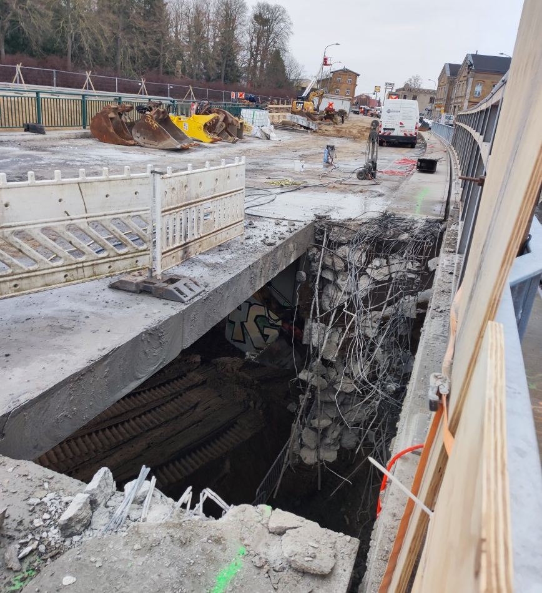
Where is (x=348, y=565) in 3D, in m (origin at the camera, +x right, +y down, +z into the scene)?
(0.47, 1.65, 3.11)

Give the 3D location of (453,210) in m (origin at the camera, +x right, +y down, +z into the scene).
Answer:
(3.48, -1.65, 9.66)

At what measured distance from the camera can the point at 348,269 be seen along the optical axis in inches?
358

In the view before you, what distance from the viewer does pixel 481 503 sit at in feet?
2.36

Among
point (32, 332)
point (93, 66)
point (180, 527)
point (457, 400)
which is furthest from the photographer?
point (93, 66)

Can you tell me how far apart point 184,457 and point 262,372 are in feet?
10.9

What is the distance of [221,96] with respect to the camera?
45156 millimetres

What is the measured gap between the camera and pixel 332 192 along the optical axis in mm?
12141

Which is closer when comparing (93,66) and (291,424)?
(291,424)

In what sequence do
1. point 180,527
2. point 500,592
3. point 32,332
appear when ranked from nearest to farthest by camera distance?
point 500,592, point 180,527, point 32,332

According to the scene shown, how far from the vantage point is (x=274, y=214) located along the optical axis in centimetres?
949

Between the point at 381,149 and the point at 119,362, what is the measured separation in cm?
2546

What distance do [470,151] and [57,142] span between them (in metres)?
14.7

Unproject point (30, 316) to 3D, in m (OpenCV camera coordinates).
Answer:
(-2.32, 0.19, 4.88)

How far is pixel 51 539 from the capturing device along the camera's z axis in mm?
2965

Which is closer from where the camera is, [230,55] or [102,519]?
[102,519]

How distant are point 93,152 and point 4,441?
14.3m

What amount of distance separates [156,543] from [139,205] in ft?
11.2

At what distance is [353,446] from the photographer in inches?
394

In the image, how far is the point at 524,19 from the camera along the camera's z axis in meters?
1.89

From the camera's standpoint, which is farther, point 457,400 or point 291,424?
point 291,424

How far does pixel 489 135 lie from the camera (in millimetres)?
5461

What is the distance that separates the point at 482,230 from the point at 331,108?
159 ft
